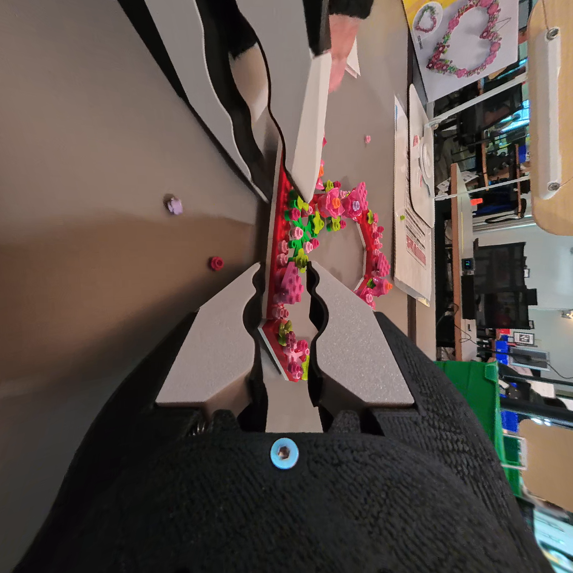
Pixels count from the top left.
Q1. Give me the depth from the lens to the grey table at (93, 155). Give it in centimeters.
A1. Maybe 9.5 cm.

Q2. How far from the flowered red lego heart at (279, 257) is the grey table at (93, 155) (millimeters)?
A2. 92 mm

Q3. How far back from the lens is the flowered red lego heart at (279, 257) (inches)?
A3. The depth is 5.6 in.

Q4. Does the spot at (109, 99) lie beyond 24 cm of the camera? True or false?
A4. false

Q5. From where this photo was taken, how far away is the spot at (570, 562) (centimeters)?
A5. It's 415.7 cm away.

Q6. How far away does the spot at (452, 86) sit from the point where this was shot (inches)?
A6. 19.1 in from the camera.

